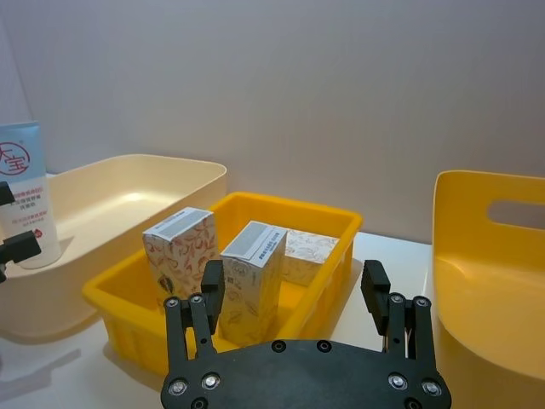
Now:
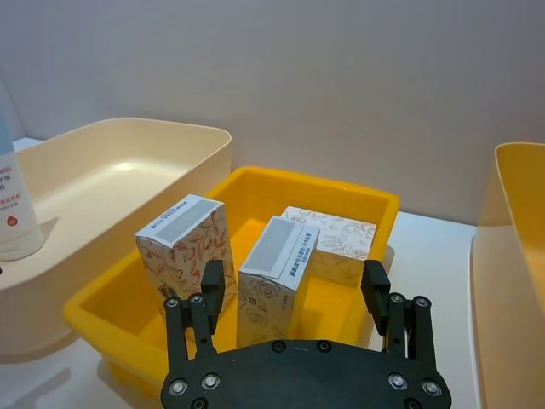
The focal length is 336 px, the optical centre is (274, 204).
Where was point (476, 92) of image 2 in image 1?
[424, 131]
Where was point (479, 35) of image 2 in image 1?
[421, 88]
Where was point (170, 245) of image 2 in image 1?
[169, 239]
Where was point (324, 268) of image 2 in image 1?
[299, 274]
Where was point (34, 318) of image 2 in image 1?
[56, 303]
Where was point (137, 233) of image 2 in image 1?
[144, 232]
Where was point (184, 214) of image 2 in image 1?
[181, 219]
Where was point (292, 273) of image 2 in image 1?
[260, 257]
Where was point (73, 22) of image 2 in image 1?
[99, 76]
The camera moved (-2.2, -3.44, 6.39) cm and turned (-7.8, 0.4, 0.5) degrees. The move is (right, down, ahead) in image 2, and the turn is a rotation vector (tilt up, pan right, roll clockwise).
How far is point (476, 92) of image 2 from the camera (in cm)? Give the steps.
Same point in image 1: (424, 131)
Lens distortion: small
With the camera's turn undone = (424, 131) rotated by (7.8, -0.4, -0.5) degrees = (426, 80)
Shift in x = 426 − 476 = -50 px
Pixels from centre = 426 − 274 = 152 px
Depth = (focal length × move right − pixels from centre × move ahead) / shift = (336 × (-2.2) − 152 × 6.39) / (-50) = (-739.2 − 971.28) / (-50) = -1710.48 / (-50) = 34.2 cm
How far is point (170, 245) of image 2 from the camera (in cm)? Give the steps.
Same point in image 1: (169, 239)
Lens distortion: small
With the camera's turn undone = (169, 239) rotated by (7.8, -0.4, -0.5) degrees = (167, 194)
Shift in y = 194 − 245 = -51 px
Pixels from centre = 194 − 204 = -10 px
Depth = (focal length × move down − pixels from centre × move ahead) / shift = (336 × (-3.44) − (-10) × 6.39) / (-51) = (-1155.84 − (-63.9)) / (-51) = -1091.94 / (-51) = 21.4 cm
